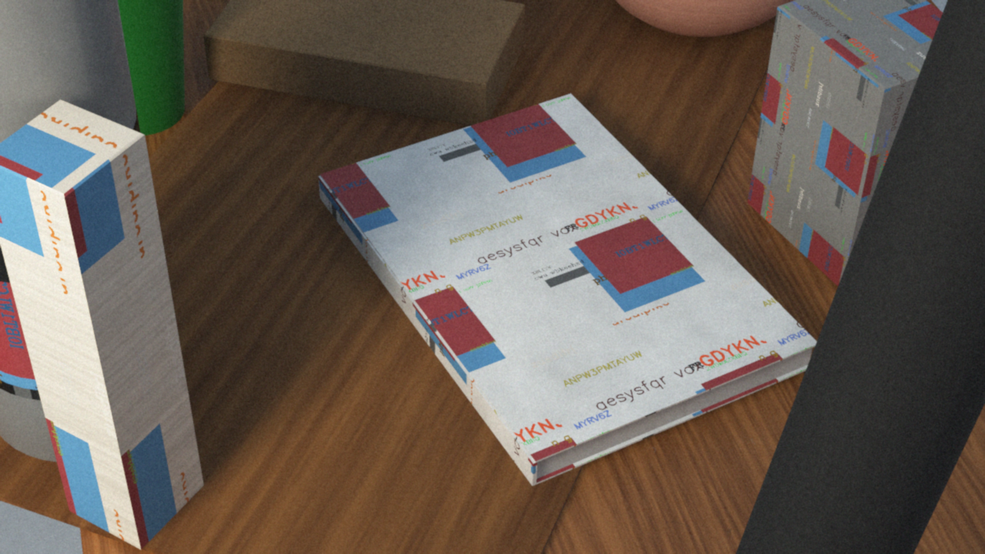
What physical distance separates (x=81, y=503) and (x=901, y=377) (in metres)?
0.411

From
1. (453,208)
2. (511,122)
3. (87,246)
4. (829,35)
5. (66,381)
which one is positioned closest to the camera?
(87,246)

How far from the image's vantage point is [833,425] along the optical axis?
0.400m

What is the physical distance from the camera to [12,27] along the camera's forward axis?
0.563 meters

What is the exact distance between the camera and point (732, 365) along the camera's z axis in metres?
0.741

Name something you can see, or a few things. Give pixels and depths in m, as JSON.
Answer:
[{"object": "box", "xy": [99, 318], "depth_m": 0.591}]

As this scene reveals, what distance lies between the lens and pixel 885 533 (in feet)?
1.347

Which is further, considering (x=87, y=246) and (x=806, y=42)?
(x=806, y=42)

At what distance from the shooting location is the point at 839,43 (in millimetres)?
750

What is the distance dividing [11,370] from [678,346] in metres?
0.299

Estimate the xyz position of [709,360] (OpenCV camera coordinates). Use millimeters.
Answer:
(101, 39, 743)

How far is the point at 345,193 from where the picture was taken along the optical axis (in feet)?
2.724

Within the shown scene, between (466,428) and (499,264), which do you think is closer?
(466,428)

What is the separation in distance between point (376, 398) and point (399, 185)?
13.9 cm

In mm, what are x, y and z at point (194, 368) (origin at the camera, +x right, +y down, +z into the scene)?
(-141, 43, 758)

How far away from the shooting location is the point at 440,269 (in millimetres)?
788

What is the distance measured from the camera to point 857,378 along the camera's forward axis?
390mm

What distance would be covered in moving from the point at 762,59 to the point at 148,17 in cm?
36.0
